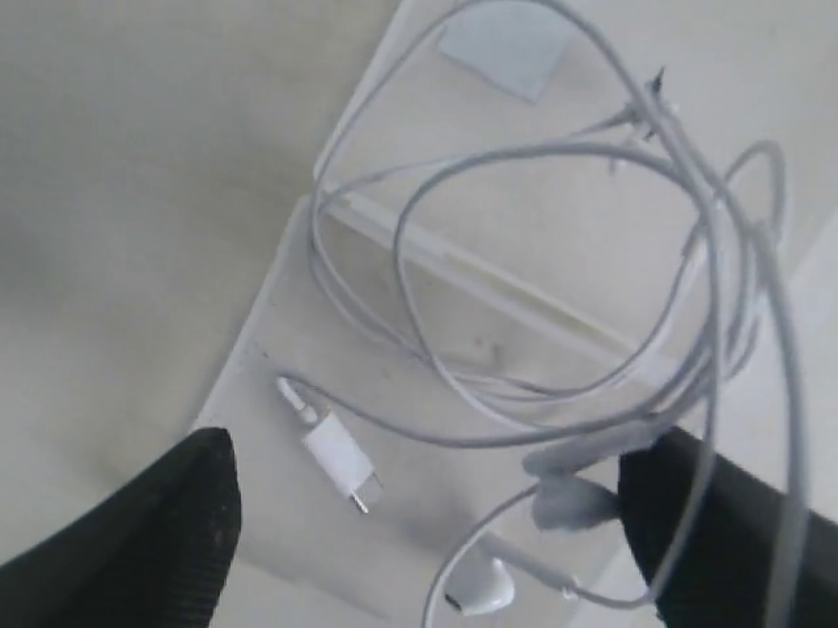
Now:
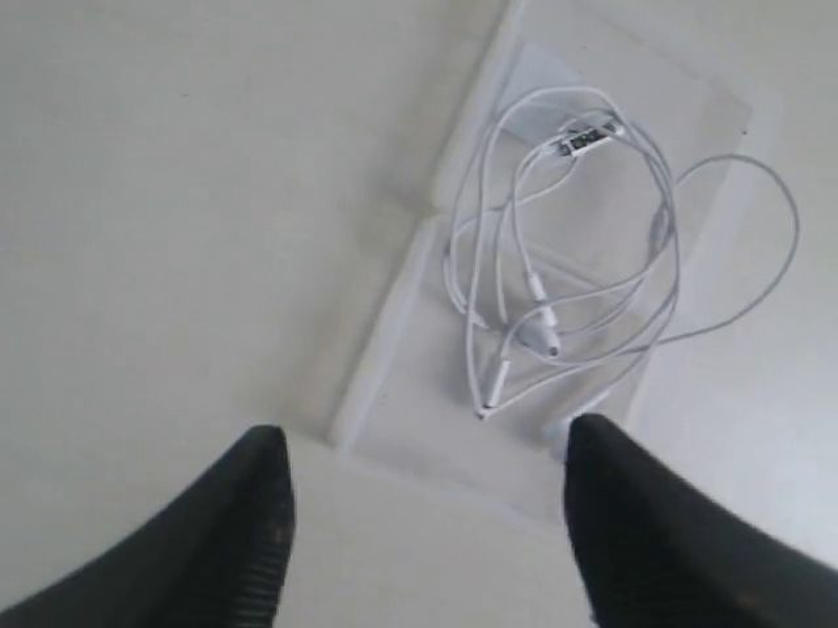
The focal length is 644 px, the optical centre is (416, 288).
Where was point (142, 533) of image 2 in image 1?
on the gripper
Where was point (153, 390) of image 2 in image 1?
out of view
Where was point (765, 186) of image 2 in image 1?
out of view
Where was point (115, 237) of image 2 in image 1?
out of view
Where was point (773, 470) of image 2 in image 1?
out of view
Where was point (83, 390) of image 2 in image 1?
out of view
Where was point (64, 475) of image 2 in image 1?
out of view
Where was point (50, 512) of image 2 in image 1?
out of view
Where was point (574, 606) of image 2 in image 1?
out of view
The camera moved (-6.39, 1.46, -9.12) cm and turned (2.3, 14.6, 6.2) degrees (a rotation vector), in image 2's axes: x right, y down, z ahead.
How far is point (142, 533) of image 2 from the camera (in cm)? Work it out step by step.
In image 1: it moves with the camera, so can't triangulate
Estimated depth ≈ 8.3 cm
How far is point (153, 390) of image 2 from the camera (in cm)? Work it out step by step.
In image 1: out of view, so can't triangulate
Estimated depth ≈ 21.8 cm
